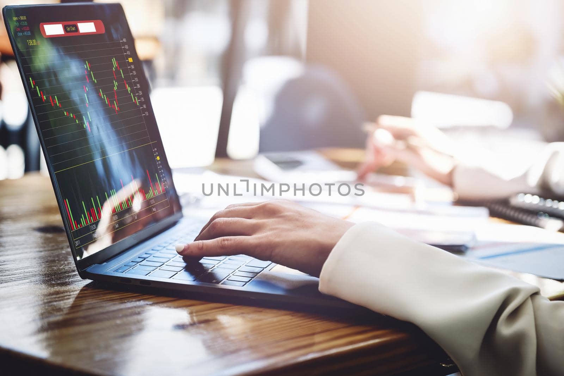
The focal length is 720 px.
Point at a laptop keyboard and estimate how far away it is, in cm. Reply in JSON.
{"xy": [193, 268], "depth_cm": 54.8}
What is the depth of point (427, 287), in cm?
48.2
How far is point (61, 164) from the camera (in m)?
0.54
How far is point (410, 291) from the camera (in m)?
0.48
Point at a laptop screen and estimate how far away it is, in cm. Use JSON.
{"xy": [92, 122], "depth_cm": 57.8}
